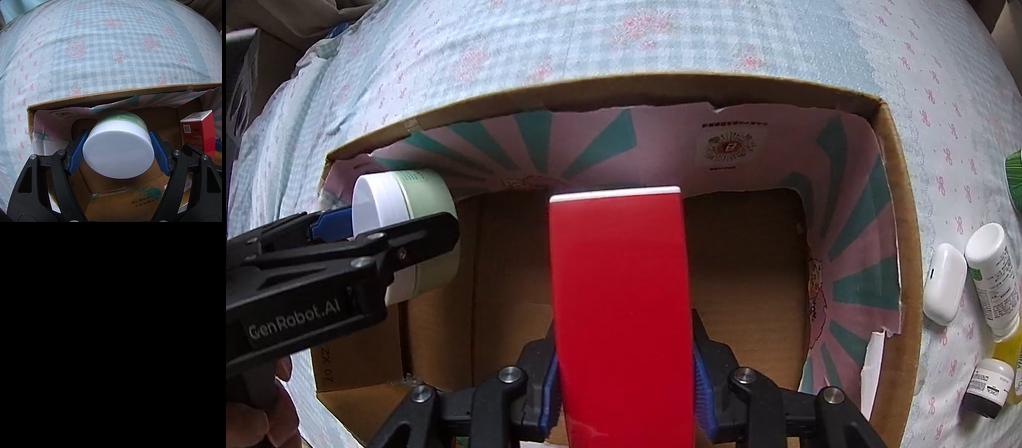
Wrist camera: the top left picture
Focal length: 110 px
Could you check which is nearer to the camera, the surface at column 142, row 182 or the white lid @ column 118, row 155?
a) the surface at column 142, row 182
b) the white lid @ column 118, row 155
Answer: b)
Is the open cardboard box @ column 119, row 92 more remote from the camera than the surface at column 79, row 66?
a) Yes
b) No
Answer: b)
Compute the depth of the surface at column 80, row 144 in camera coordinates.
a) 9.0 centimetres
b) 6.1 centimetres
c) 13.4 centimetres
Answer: a)
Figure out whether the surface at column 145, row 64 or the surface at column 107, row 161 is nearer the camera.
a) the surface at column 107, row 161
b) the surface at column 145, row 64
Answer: a)
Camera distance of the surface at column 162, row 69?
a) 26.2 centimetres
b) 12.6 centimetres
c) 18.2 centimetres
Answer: c)
